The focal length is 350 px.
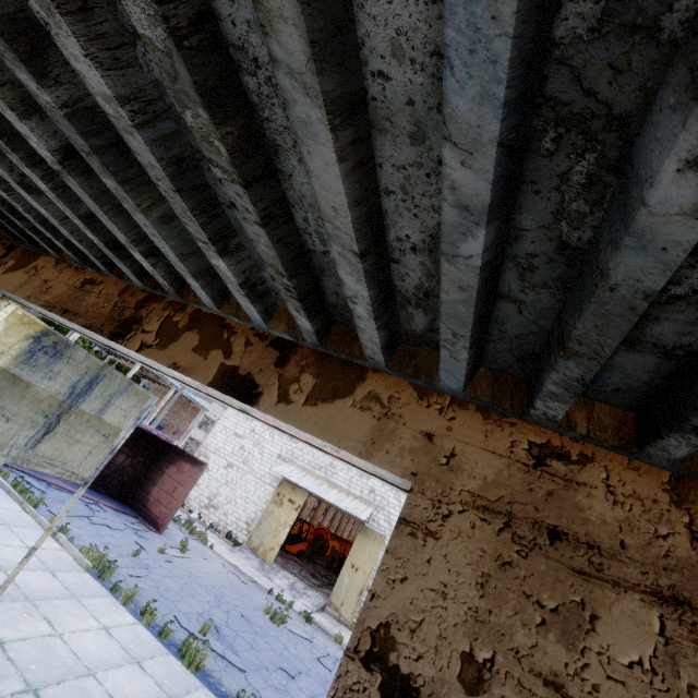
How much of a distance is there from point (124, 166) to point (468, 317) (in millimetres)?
2105

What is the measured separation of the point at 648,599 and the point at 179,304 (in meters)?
3.75

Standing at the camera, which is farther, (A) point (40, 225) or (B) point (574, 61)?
(A) point (40, 225)

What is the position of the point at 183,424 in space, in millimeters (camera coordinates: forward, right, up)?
(48531, -22977, -10540)

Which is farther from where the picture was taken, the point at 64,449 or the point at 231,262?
the point at 64,449

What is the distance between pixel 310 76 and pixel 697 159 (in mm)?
989

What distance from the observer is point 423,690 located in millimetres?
1541

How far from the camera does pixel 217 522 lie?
20.8 meters

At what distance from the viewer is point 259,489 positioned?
21.3 metres

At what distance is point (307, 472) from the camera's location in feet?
69.0

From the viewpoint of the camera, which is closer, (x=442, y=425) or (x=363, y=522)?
(x=442, y=425)

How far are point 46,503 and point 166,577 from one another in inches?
172

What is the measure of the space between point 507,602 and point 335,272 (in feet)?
6.18

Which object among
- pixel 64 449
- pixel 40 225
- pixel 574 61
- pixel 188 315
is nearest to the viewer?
pixel 574 61

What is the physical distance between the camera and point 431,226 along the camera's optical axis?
1.45 m

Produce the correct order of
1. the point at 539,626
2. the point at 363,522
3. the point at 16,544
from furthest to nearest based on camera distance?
the point at 363,522 > the point at 16,544 > the point at 539,626

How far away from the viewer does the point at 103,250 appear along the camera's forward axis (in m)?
3.16

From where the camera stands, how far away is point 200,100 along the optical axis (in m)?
1.28

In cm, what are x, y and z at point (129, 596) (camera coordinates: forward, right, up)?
(803, -506, -568)

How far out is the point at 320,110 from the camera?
109 cm

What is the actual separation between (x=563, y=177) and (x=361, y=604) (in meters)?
20.8

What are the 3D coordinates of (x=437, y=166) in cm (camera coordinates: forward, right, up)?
(123, 31, 64)

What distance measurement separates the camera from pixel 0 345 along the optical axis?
452 cm
